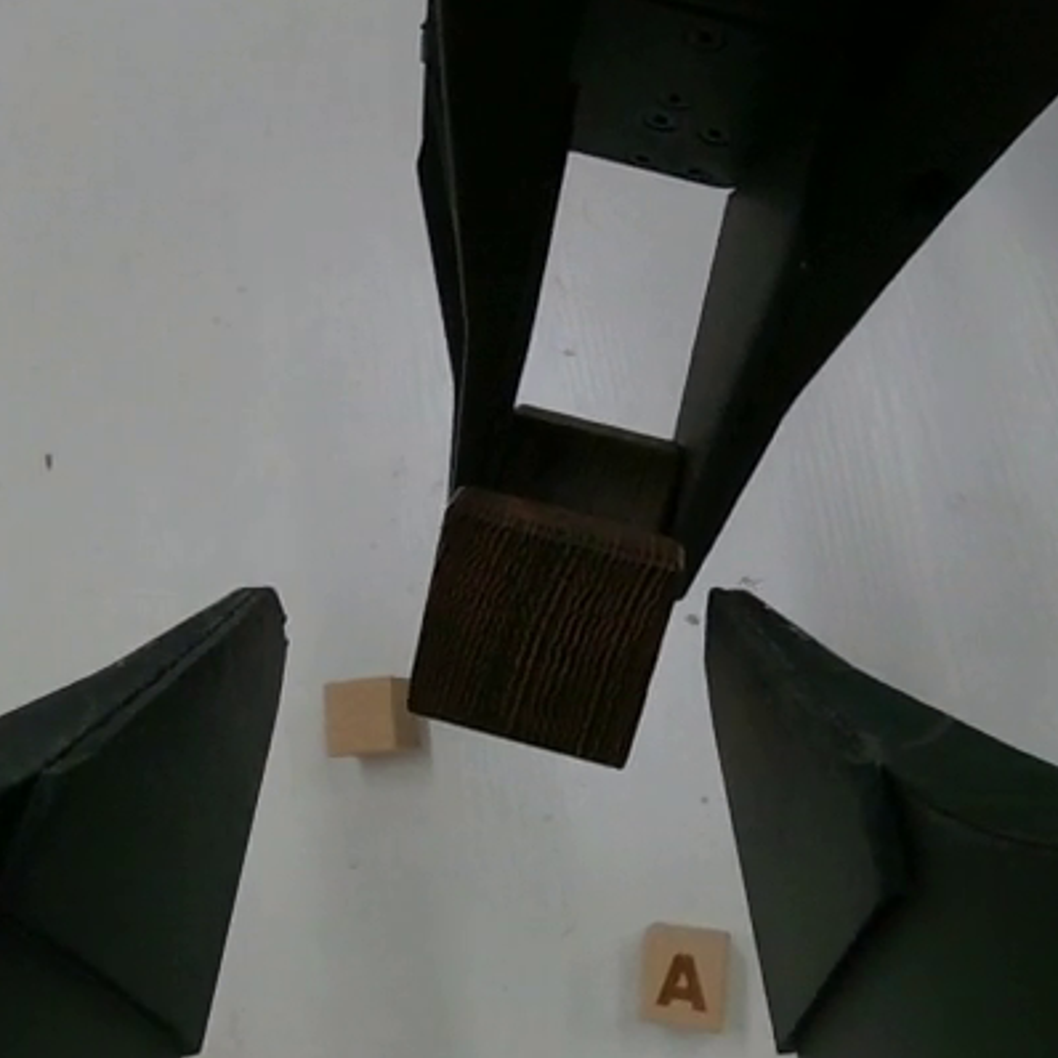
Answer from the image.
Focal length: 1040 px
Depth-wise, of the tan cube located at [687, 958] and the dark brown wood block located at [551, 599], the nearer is the dark brown wood block.
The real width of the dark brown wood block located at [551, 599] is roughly 3.0cm.
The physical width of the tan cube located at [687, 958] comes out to 3.0cm.
